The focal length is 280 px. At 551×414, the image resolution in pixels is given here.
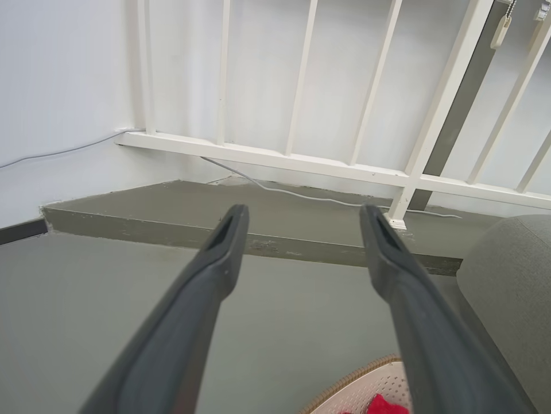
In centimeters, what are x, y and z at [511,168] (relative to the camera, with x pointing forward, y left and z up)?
(95.0, -86.4, 14.2)

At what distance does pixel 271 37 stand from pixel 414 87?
1.669 ft

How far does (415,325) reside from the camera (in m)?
0.066

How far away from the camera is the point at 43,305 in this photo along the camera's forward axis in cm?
59.3

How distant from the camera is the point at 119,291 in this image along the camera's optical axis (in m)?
0.647

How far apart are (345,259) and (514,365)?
0.429 m

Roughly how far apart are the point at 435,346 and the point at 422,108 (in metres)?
1.081

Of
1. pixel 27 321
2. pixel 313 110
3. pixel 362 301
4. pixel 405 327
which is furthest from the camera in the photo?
pixel 313 110

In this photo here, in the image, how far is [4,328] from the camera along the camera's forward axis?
53.7cm

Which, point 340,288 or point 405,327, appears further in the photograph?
point 340,288

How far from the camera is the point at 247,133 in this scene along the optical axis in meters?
1.005

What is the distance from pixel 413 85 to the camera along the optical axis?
35.79 inches

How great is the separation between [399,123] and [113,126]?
0.907 m

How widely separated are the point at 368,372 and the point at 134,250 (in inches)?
24.79

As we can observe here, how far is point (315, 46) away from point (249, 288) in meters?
0.747

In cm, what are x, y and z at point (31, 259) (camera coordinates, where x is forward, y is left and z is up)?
(68.8, 58.5, -12.5)

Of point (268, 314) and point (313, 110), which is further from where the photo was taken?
point (313, 110)

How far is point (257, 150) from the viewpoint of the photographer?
2.591ft

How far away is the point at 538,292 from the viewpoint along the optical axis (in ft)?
1.471

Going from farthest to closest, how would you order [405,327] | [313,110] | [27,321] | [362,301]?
[313,110], [362,301], [27,321], [405,327]

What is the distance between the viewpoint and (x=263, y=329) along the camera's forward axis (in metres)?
0.613

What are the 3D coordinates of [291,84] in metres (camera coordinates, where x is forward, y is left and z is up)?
(0.916, -0.055, 0.407)

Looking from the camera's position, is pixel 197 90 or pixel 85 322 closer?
pixel 85 322
